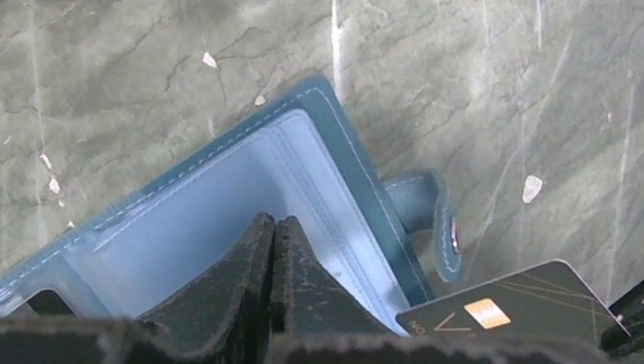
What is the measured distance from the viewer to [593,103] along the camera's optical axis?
0.211 meters

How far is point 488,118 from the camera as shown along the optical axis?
0.627 feet

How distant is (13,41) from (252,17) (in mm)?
58

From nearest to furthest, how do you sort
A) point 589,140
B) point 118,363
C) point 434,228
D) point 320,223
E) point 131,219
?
point 118,363, point 131,219, point 320,223, point 434,228, point 589,140

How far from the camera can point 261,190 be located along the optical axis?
160 mm

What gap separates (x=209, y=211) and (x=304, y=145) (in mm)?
32

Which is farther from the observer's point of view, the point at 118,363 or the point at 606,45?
the point at 606,45

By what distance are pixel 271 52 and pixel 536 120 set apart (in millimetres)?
101

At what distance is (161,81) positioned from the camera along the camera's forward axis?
0.142 meters

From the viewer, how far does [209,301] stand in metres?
0.089

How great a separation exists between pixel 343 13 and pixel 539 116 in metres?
0.084

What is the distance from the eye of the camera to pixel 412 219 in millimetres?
186

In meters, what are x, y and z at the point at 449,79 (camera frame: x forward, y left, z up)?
(0.180, -0.040, 0.032)

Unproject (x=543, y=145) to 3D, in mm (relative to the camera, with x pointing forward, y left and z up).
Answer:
(205, -78, 13)

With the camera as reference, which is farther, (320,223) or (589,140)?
(589,140)

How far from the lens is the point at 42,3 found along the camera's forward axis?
12.6 cm

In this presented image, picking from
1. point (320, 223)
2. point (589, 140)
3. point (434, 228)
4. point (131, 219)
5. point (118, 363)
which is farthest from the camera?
point (589, 140)

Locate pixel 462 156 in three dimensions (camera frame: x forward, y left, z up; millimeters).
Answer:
(190, -46, 9)

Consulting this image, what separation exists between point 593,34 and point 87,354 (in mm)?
212

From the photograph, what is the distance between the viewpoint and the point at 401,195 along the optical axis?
182mm

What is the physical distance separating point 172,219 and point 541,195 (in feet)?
0.438

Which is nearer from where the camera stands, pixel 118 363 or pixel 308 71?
pixel 118 363

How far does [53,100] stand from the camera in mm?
132
